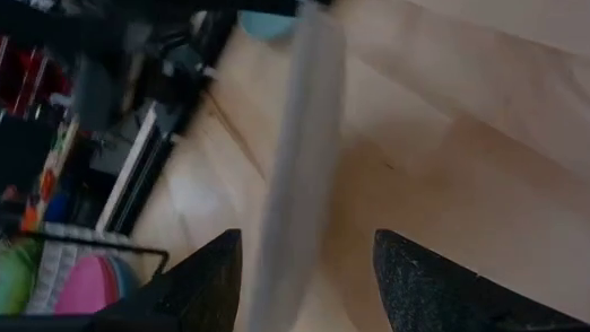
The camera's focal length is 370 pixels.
depth at the spot at x=18, y=120: 366.7 cm
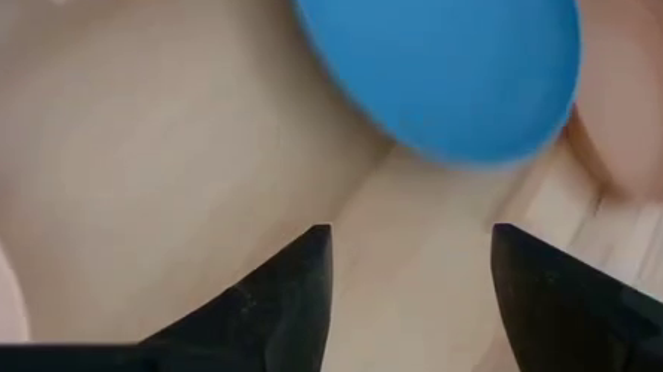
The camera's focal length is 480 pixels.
depth at the spot at x=274, y=197: 21.5 cm
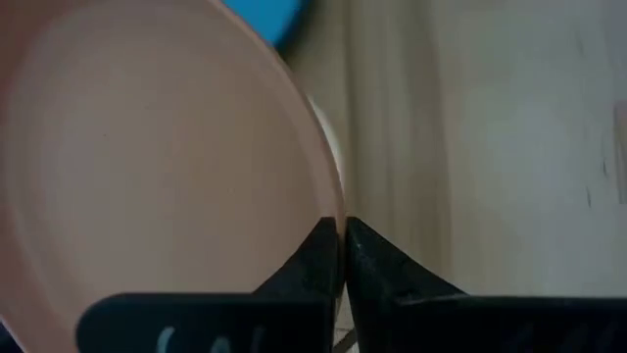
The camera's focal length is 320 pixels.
depth at the spot at x=354, y=35: 31.5 cm
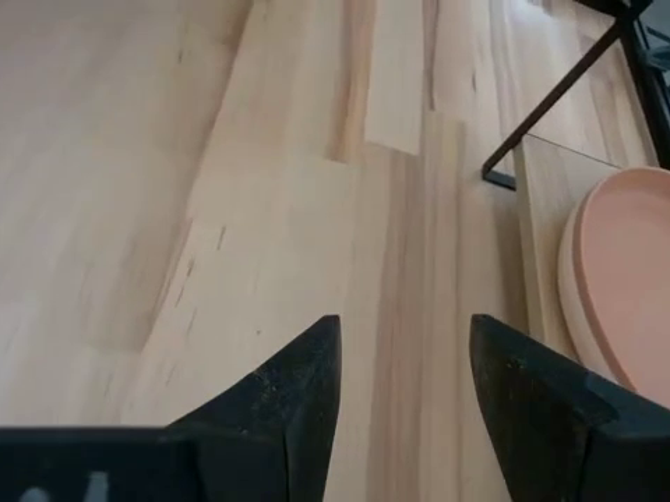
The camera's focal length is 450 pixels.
depth at the spot at x=617, y=271: 24.9 cm
